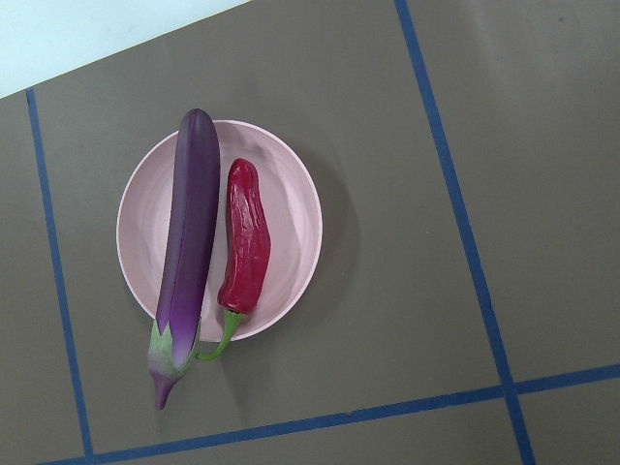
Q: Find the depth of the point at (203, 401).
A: 42.6 centimeters from the camera.
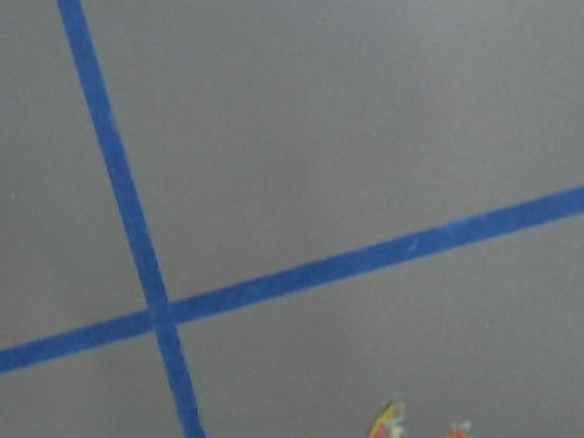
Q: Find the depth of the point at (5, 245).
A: 28.3 centimeters from the camera.
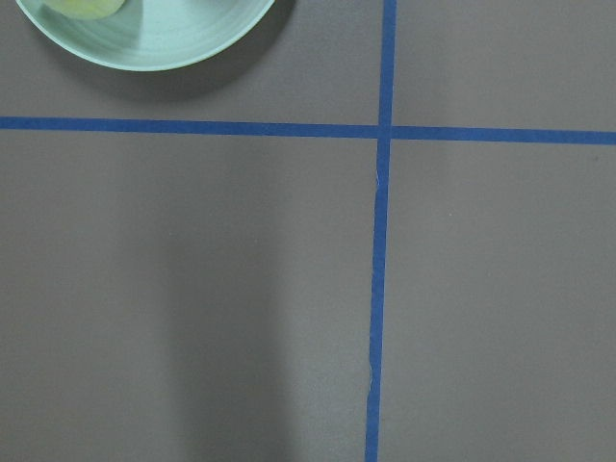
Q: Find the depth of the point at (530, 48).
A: 34.3 centimeters from the camera.
